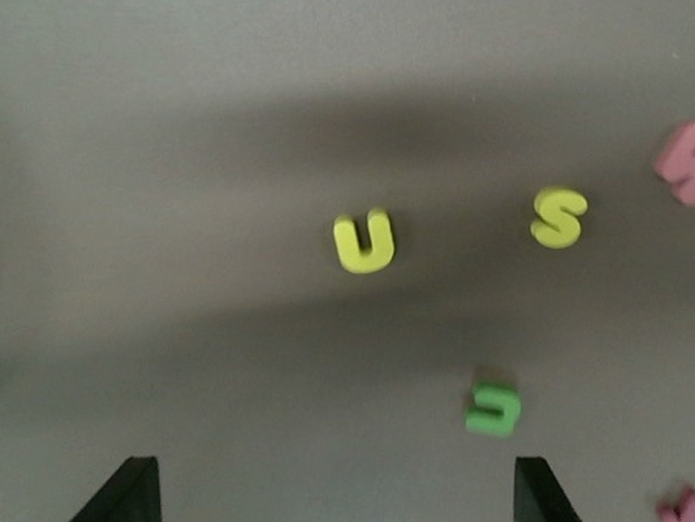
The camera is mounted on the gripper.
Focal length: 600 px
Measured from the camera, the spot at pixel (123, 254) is twenty-five centimetres away.
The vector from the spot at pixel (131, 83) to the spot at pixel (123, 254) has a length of seven centimetres.
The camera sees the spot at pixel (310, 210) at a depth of twenty-five centimetres.
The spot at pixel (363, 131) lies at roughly twenty-four centimetres from the camera.
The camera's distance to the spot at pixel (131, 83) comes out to twenty-three centimetres.
